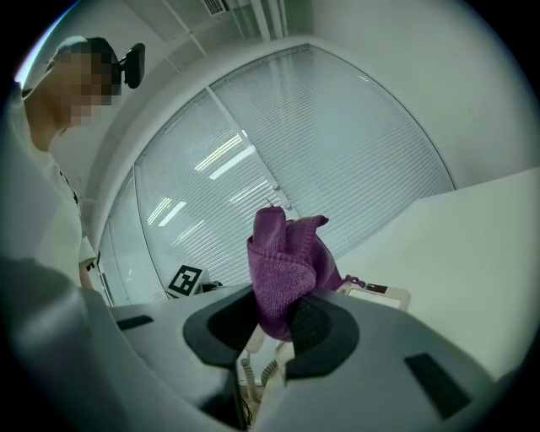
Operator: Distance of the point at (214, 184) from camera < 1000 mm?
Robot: Yep
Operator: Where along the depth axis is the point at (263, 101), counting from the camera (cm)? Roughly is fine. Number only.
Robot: 66
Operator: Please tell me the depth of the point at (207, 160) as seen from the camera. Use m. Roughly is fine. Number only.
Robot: 0.71
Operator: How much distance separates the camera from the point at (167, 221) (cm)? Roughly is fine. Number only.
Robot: 76
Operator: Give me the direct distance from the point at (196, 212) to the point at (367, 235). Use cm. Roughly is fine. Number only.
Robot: 94
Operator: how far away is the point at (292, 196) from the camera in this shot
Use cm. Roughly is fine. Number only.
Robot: 60
